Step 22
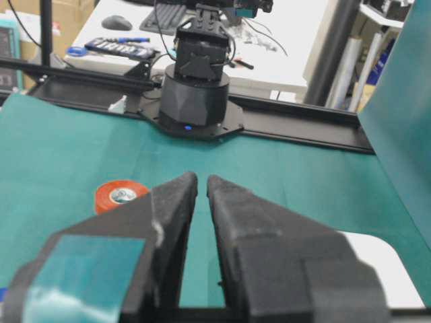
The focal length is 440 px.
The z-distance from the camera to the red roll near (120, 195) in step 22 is 590 mm.
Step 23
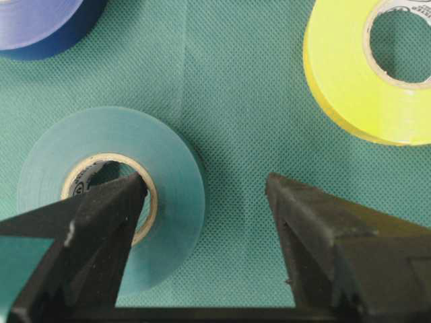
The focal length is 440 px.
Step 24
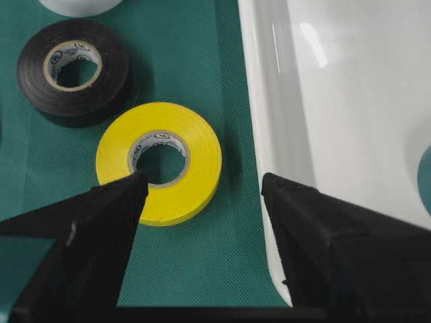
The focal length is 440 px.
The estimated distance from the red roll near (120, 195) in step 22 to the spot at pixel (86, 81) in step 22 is 435 mm.
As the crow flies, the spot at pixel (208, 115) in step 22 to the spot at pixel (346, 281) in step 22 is 732 mm.
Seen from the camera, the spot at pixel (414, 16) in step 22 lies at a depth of 780 mm.
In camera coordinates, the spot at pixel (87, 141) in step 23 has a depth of 162 mm.
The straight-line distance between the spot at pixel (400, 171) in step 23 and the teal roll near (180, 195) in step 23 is 86 mm.
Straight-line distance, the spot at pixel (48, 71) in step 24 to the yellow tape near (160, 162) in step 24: 91 mm.
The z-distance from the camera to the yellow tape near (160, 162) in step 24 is 275 mm.
